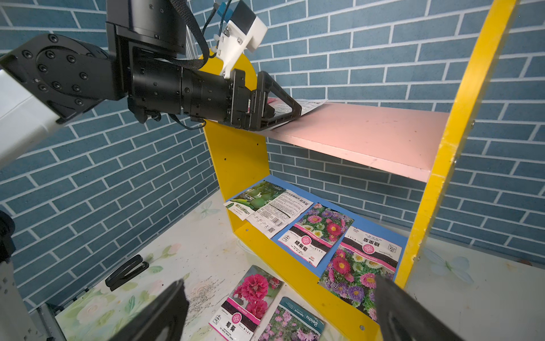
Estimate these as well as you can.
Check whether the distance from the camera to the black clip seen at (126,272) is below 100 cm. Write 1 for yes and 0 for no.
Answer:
1
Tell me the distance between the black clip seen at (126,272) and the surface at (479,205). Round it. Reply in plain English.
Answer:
Measured point to point, the black clip seen at (126,272) and the surface at (479,205) are 103 cm apart.
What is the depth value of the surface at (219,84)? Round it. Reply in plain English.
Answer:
The depth of the surface at (219,84) is 25 cm.
